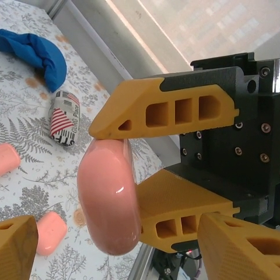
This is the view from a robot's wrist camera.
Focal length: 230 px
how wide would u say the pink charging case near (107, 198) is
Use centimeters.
2.1
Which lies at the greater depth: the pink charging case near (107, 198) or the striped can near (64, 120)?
striped can
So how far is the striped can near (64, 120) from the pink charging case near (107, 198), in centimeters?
41.1
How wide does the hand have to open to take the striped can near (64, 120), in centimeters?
6.5
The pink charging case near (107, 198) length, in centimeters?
4.5
